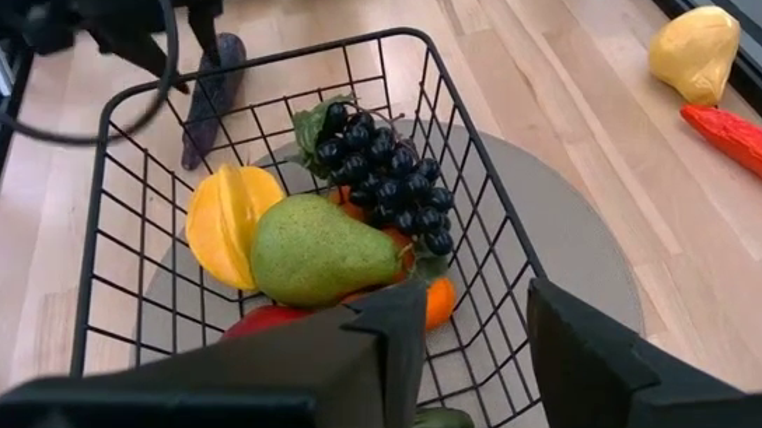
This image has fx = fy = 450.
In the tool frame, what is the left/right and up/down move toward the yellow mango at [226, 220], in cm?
left 14.9 cm; down 4.7 cm
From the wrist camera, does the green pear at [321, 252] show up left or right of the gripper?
left
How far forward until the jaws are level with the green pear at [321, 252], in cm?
16.7 cm
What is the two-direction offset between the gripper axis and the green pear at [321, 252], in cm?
left 7.6 cm; down 5.7 cm
